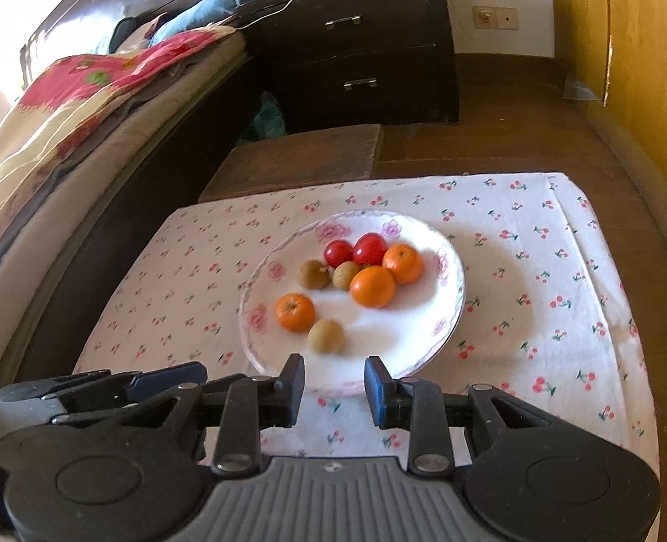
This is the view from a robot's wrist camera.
Query: what is distance of point 279,360 to the camera
(in cm)
Result: Roughly 25.5 cm
Query: what depth is point 347,388 at
(in cm)
Result: Roughly 21.6 cm
Query: If you stretched a string from point 371,253 straight to point 279,360, how long would it be in cm?
Result: Roughly 11.8 cm
Query: point 371,253 or point 221,258 nearer to camera
Result: Point 371,253
